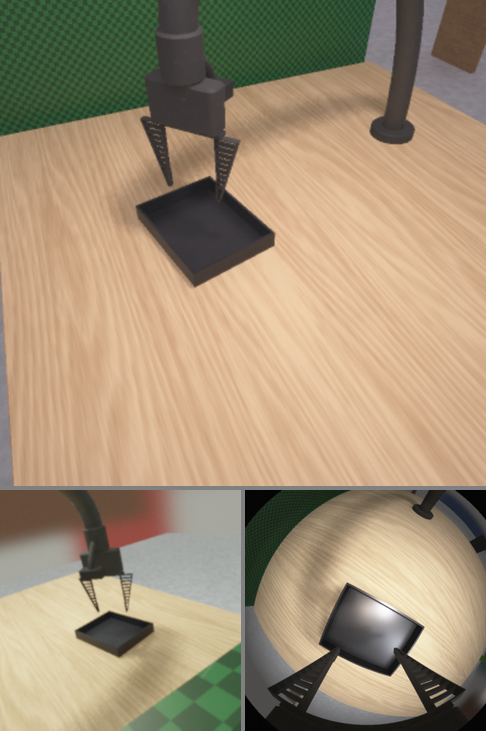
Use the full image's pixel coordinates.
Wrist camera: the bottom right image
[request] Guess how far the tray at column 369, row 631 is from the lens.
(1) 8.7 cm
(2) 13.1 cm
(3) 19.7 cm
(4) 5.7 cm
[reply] (3)
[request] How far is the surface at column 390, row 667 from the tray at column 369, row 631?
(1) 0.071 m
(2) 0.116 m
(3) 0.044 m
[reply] (2)
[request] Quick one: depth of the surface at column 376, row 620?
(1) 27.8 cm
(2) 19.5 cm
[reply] (2)
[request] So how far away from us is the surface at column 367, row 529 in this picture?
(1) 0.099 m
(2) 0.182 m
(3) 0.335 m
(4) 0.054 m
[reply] (2)
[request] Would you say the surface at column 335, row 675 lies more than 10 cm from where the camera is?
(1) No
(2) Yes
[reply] (2)
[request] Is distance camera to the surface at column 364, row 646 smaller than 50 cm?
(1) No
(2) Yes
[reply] (2)
